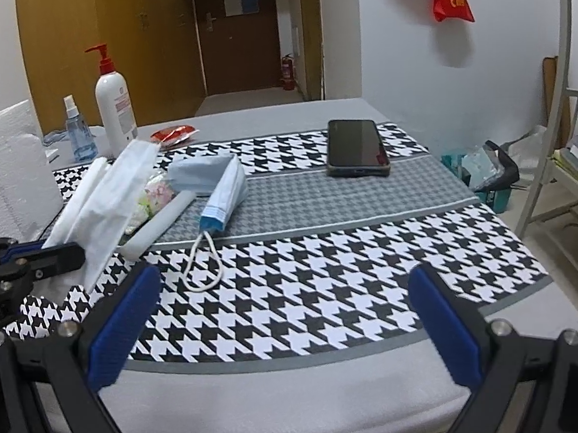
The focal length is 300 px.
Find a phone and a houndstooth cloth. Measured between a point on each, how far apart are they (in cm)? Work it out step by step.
Phone: at (357, 147), depth ~ 39.2 cm
Houndstooth cloth: at (331, 261), depth ~ 23.9 cm
Difference across the image ~ 12.6 cm
Depth difference = 39.2 - 23.9 = 15.3 cm
Total distance = sqrt(difference across the image**2 + depth difference**2) = sqrt(12.6**2 + 15.3**2) = 19.8 cm
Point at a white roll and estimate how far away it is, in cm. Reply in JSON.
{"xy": [158, 224], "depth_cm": 28.4}
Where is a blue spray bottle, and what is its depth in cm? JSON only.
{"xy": [76, 134], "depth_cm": 46.1}
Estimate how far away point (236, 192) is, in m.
0.302
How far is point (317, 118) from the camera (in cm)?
53.9
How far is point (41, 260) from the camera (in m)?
0.132
